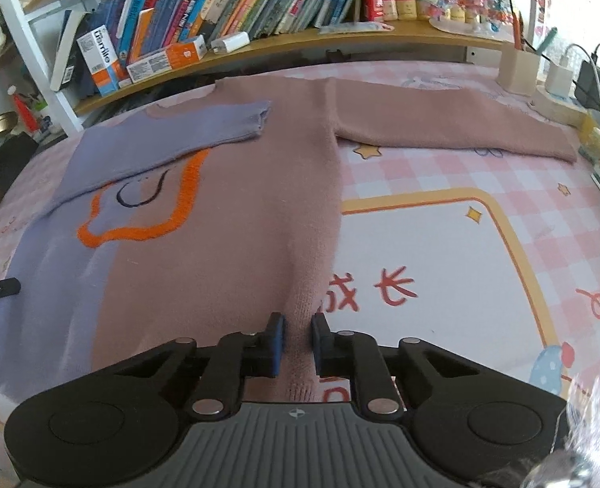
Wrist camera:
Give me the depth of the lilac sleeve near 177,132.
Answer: Estimated at 31.0 cm.
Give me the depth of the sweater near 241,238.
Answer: Estimated at 20.5 cm.
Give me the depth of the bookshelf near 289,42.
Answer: Estimated at 40.1 cm.
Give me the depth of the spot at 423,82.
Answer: Estimated at 33.6 cm.
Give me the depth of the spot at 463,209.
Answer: Estimated at 20.1 cm.
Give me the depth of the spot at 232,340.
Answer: Estimated at 9.1 cm.
